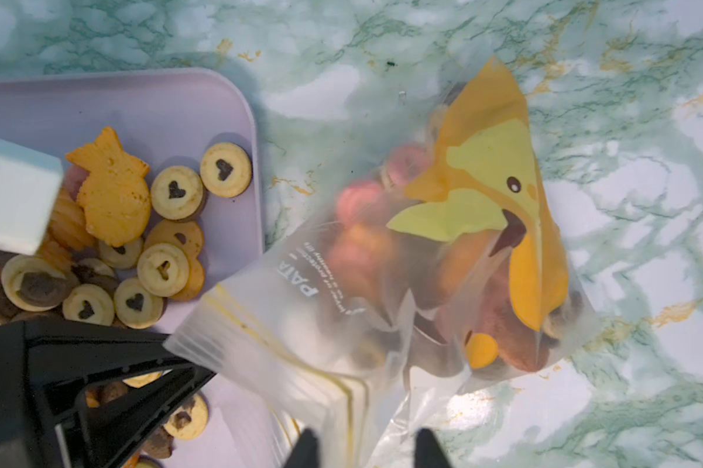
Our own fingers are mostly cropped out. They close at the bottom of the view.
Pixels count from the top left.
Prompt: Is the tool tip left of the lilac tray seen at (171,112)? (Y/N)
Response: N

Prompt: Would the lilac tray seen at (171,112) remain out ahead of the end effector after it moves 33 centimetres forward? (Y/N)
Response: N

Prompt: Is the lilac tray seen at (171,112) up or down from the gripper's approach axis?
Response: up

